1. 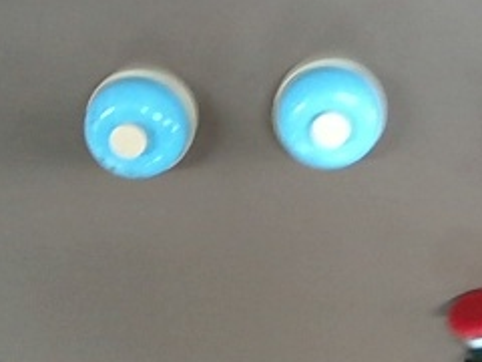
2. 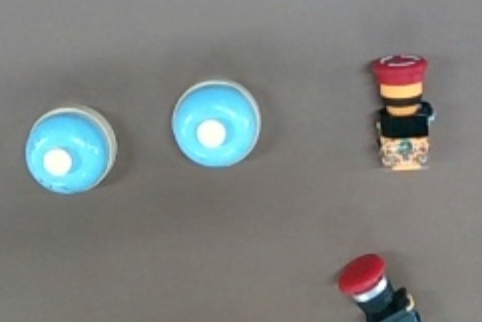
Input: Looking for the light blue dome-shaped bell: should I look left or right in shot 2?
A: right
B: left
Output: B
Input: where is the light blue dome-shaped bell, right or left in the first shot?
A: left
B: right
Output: B
